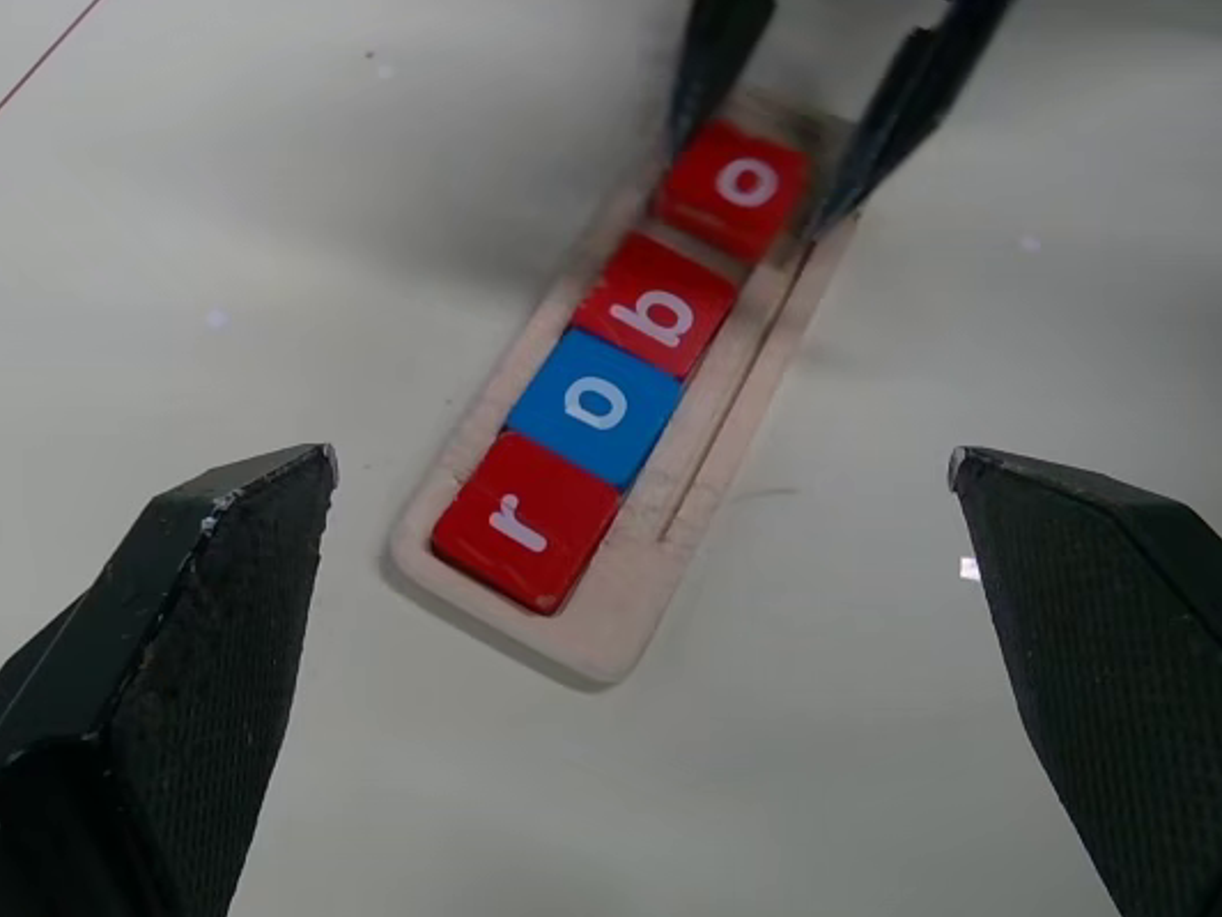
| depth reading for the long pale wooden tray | 19 cm |
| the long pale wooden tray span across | 6 cm |
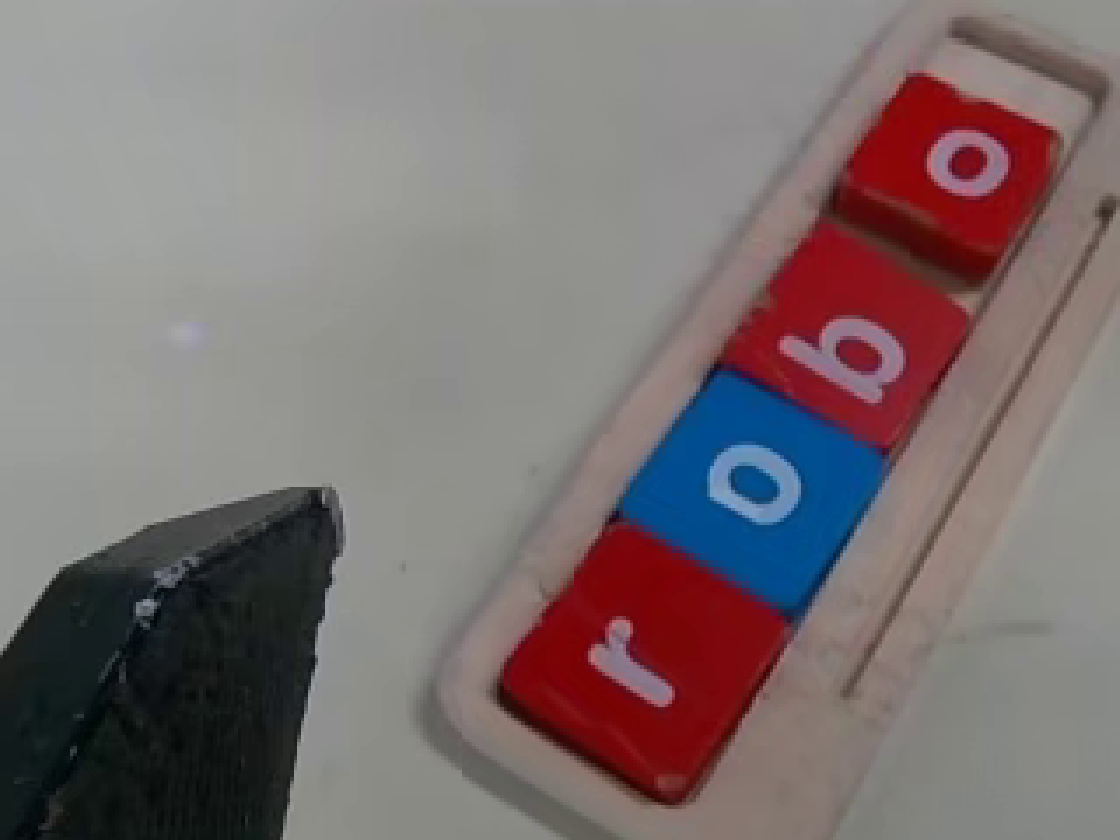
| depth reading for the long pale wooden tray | 19 cm |
